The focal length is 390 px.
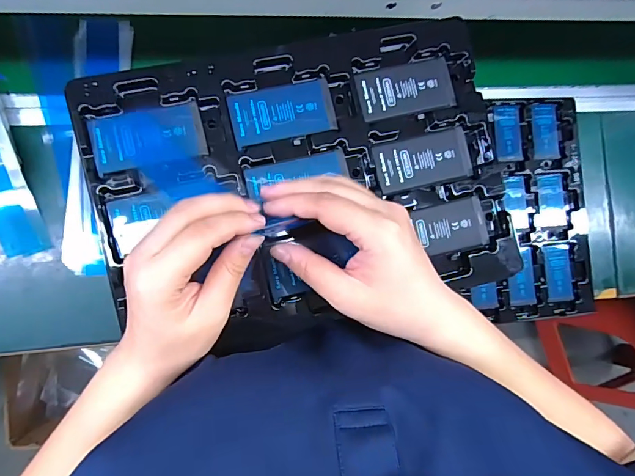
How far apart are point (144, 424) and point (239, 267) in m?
0.100

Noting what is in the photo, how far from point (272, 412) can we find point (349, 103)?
252 mm

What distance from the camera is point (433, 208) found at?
0.352 meters

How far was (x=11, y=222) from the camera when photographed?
1.515 feet

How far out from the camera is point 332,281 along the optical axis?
0.832 feet

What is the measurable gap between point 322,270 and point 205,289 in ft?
0.247

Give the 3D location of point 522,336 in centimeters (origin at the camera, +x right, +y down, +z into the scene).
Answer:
(67.7, 33.1, 139.6)

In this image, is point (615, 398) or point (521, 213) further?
point (615, 398)

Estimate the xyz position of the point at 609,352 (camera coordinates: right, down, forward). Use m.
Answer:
(0.984, 0.391, 1.452)

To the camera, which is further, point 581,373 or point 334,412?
point 581,373

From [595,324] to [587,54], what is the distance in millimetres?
666

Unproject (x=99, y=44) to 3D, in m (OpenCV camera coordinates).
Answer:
(-0.292, -0.258, 0.504)

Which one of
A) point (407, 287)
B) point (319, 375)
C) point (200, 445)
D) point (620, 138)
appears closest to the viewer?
point (200, 445)

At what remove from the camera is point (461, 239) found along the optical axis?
0.352 m

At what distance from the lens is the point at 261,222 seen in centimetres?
23.9

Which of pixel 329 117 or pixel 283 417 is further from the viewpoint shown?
pixel 329 117

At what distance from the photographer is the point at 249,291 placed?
0.312 meters

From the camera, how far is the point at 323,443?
0.181 m

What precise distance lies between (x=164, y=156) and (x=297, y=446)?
0.745 feet

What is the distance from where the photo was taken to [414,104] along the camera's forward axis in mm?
348

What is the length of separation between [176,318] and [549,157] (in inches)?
24.31

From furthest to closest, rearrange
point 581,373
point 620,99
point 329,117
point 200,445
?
point 581,373, point 620,99, point 329,117, point 200,445

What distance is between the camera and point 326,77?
1.088 ft
